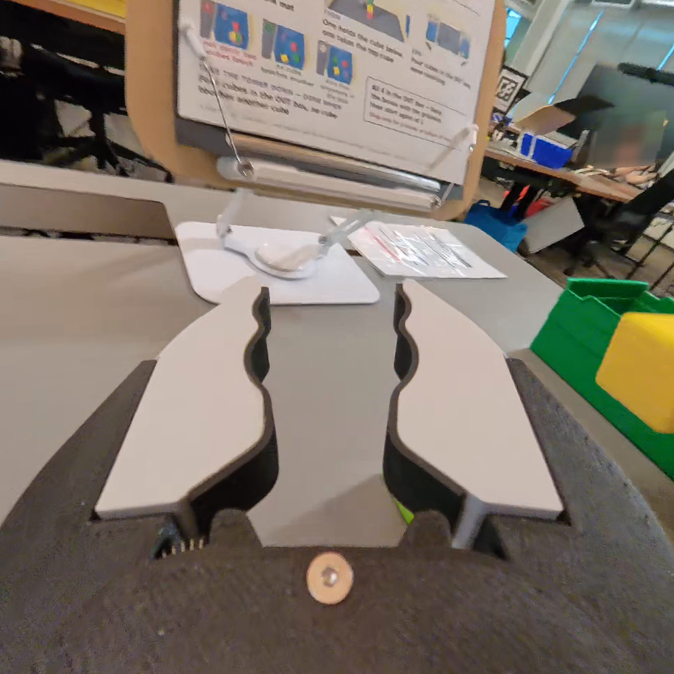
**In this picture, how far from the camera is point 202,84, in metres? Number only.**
0.250

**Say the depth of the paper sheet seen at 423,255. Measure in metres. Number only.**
0.642

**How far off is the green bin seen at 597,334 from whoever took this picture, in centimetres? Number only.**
42.7

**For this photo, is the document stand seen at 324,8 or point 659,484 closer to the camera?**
document stand seen at 324,8

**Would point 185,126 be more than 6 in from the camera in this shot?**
yes

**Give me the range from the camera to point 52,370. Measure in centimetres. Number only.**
26.2

